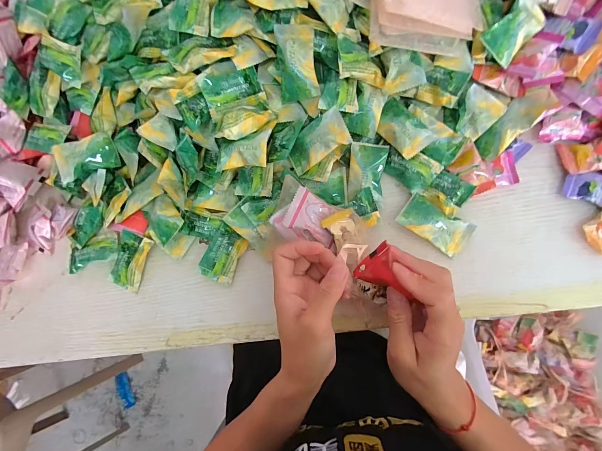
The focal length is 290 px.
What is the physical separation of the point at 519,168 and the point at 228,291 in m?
0.347

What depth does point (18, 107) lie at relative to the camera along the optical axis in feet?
1.070

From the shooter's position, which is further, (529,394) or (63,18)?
(529,394)

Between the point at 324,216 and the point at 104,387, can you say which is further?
the point at 104,387

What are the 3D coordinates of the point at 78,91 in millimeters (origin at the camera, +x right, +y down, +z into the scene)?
(-246, -148, 321)

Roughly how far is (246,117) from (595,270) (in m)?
0.376

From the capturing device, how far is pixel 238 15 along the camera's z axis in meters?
0.285

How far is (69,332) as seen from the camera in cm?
35.1

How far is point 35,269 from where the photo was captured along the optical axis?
0.366 m

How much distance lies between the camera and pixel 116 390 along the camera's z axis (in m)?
1.108

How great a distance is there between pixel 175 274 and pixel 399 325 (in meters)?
0.250

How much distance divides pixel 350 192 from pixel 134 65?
0.838 ft

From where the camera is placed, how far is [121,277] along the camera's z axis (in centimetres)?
33.9

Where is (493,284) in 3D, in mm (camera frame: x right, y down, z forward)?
(198, 60, 297)

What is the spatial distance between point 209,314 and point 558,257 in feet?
1.222

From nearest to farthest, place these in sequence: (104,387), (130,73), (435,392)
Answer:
1. (435,392)
2. (130,73)
3. (104,387)

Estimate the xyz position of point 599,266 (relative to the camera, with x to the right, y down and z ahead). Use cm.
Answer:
(29.3, 4.0, 28.4)

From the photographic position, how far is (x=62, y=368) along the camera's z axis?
1.160m

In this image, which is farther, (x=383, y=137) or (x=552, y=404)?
(x=552, y=404)

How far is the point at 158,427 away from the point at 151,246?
1.121 meters

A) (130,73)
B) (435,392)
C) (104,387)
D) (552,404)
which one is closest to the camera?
(435,392)

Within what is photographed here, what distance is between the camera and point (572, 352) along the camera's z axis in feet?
2.752

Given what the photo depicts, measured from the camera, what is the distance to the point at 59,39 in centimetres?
30.9
